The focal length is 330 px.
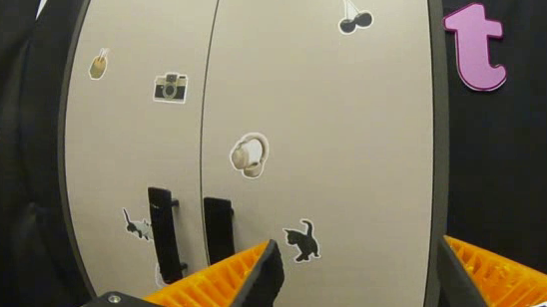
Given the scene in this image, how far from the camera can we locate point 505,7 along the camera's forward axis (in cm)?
71.9

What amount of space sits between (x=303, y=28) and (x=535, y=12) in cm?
92.4

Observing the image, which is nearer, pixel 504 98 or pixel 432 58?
pixel 432 58

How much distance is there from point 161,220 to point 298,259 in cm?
15.5

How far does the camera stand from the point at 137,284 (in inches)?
15.75

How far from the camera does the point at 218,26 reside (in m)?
0.358

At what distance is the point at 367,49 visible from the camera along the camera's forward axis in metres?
0.318

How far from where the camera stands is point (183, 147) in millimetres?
367

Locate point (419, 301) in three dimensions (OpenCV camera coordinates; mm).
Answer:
(150, 204, 307)

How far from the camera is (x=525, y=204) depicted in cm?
66.9

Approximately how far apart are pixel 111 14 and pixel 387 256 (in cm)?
51.0

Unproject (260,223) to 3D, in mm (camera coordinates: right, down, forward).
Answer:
(-18, 88, 348)

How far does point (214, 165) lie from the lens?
1.178 feet

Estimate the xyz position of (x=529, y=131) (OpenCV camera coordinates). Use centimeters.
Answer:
(69.8, -3.9, 67.4)

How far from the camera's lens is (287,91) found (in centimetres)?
33.8

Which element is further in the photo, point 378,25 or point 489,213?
point 489,213

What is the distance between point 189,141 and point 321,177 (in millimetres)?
158

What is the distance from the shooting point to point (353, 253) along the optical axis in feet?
1.063

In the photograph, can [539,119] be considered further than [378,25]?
Yes

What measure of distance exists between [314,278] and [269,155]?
16.4 centimetres

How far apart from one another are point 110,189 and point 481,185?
32.93 inches
